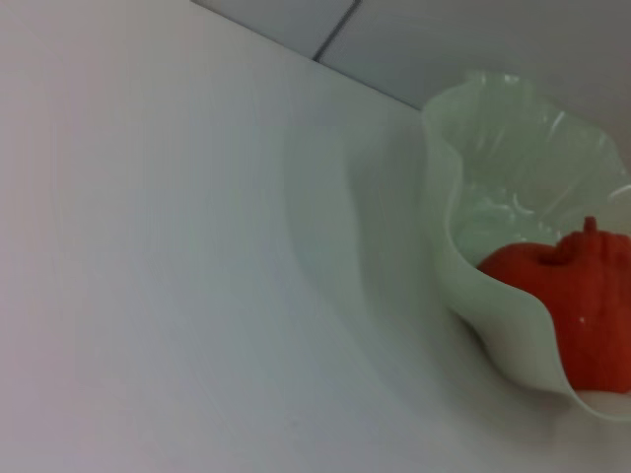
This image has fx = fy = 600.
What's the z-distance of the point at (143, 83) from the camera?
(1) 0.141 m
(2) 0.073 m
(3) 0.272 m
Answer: 3
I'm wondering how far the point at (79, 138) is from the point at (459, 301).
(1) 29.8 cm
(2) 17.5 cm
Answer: 2
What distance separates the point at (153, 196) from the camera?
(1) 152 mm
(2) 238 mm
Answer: 2
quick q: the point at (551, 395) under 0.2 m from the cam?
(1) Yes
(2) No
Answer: 2
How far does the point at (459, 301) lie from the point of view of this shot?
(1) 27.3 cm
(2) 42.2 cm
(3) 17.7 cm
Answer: 1
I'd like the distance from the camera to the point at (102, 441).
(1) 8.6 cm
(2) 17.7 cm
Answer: 2
